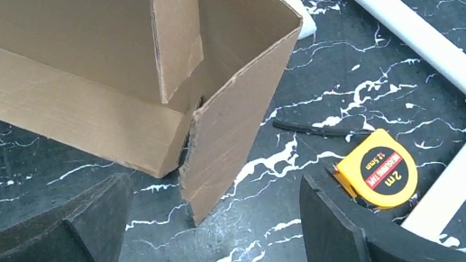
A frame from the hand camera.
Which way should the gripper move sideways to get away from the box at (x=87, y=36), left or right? right
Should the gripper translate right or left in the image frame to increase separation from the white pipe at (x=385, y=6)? left
